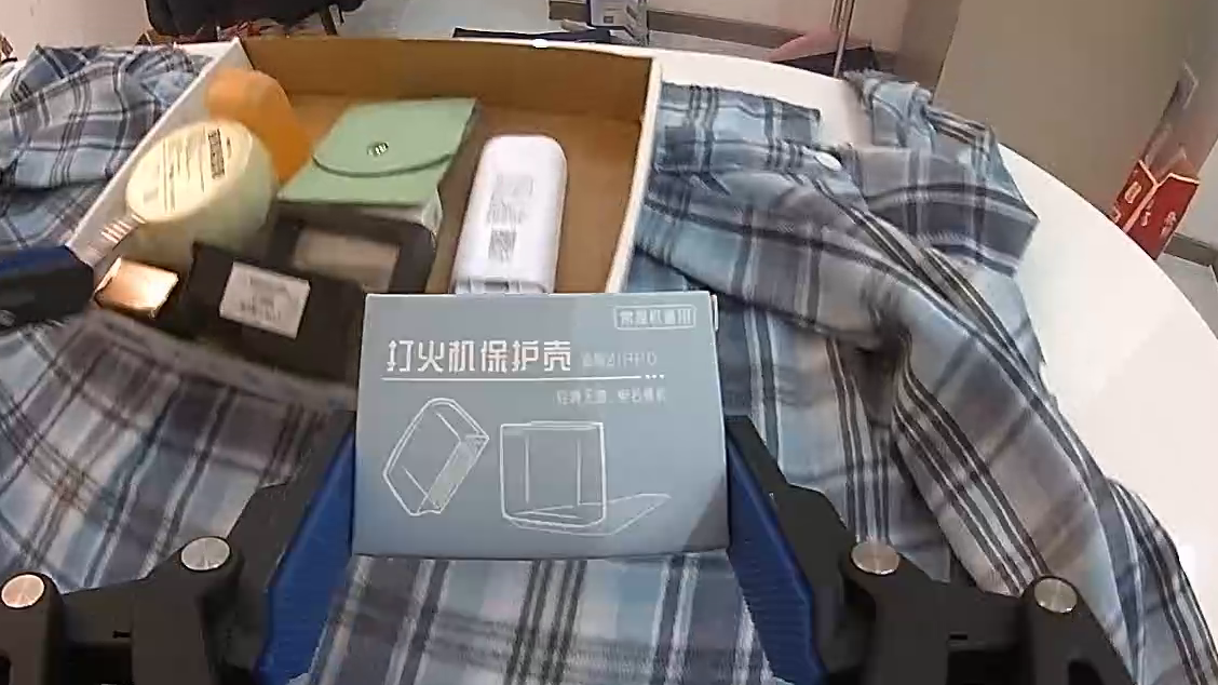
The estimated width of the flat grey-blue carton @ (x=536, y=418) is 62 millimeters.
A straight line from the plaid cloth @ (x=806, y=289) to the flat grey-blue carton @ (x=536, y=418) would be 167 millimeters long.
